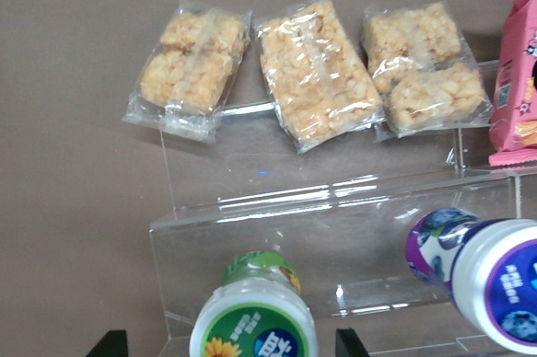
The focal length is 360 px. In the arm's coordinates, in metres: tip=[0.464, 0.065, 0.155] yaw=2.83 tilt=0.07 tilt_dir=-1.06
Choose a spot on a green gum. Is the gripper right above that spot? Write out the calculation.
Green gum: pixel (253, 343)
Spot straight below the gripper: (235, 333)
Offset right in the image ≈ 0.008 m
Offset up in the image ≈ -0.003 m
Image right, in the arm's axes = (cos(yaw), sin(yaw)) = (cos(2.83), sin(2.83)) = (-0.952, 0.307)
Image up, in the arm's axes = (-sin(yaw), cos(yaw)) = (-0.307, -0.952)
Move = offset right · image right + offset up · image up = 0.008 · (-0.952, 0.307) + (-0.003) · (-0.307, -0.952) = (-0.007, 0.005) m
Goal = tip + move = (0.464, 0.065) + (-0.007, 0.005) = (0.457, 0.070) m
Length of the move = √((-0.007)² + 0.005²) = 0.009 m
Lined up (within 0.02 m)? 0.009 < 0.02, so yes
